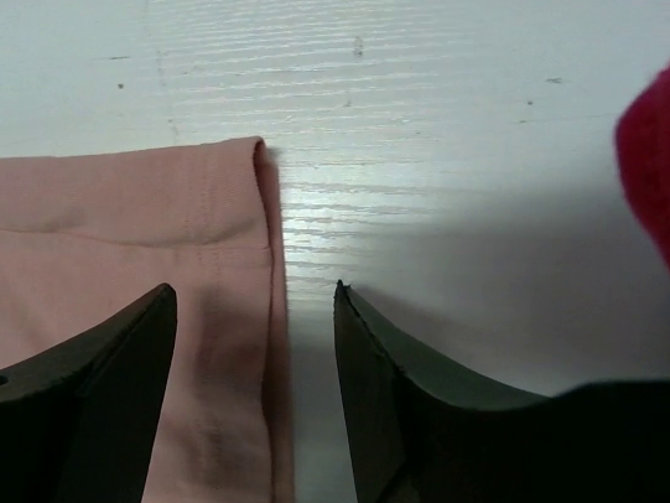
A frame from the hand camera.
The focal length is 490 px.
(1) how far is the pink cloth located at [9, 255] in front of gripper along the direction its pointing
No need to be exact. Use a full sentence.
Solution: The forward distance from the fingertips along the gripper's axis to the pink cloth is 3 centimetres.
(2) How far must I translate sideways so my jaws align with the pink cloth? No need to be exact. Use a full sentence.
Solution: Taken left-right from the claw, the pink cloth is located 10 centimetres left.
